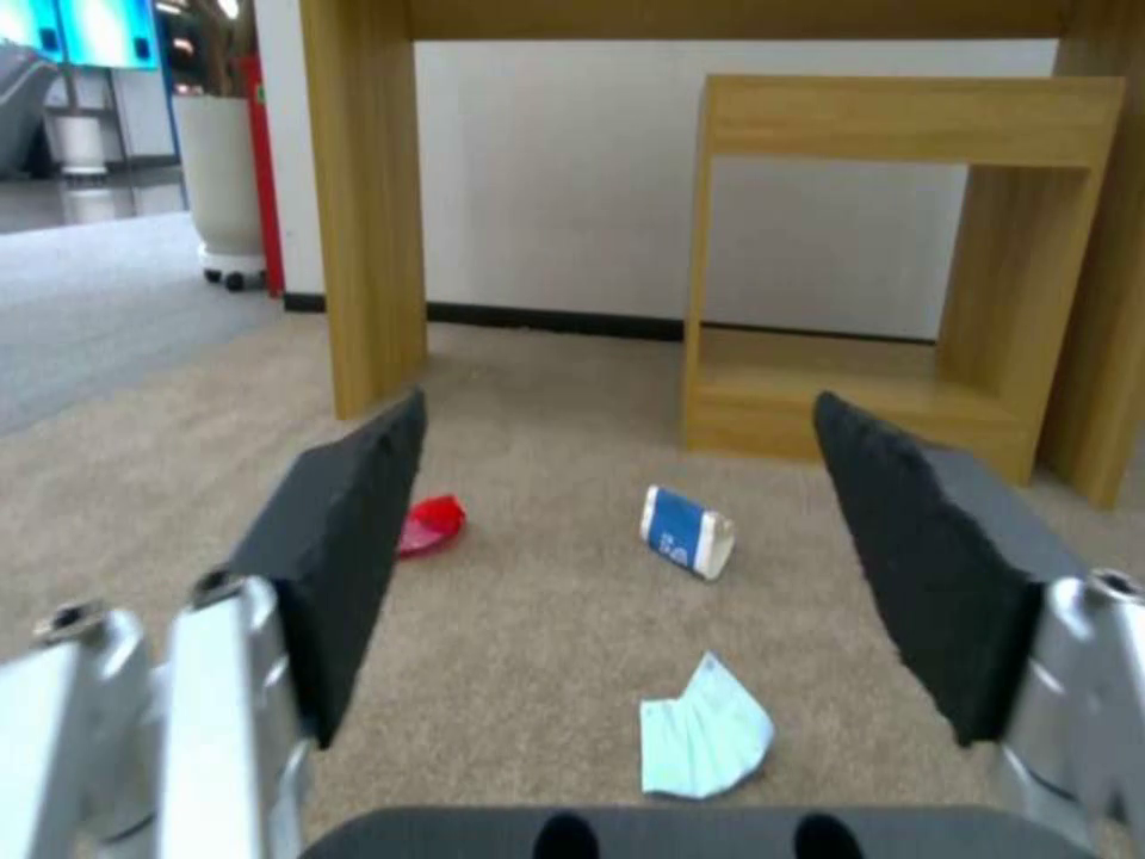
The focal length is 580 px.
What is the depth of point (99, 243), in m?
2.75
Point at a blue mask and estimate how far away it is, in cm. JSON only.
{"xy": [705, 736], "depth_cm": 52.4}
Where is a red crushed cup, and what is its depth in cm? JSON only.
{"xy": [429, 524], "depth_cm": 78.4}
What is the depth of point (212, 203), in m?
1.96
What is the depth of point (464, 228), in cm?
167.1
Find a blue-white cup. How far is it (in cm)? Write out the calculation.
Location: (687, 533)
Edge pixels: (642, 511), (730, 555)
Apparent size = sqrt((730 - 642)**2 + (555 - 511)**2) = 98 px
Actual size ~ 12.6 cm
Distance = focal length * actual size / apparent size = 580 * 12.6 / 98 = 74.6 cm
